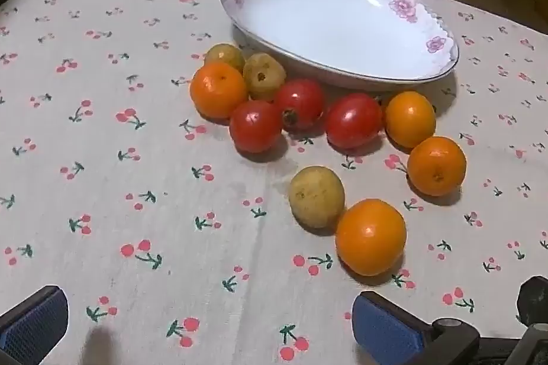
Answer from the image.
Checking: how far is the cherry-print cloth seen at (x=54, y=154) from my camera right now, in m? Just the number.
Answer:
0.228
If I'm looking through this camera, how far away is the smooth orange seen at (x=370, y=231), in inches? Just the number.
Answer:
7.3
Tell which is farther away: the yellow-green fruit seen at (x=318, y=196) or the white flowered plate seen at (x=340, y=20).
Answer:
white flowered plate
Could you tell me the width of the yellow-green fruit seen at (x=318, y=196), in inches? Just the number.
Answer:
1.1
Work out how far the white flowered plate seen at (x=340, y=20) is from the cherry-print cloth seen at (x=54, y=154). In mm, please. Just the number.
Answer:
250
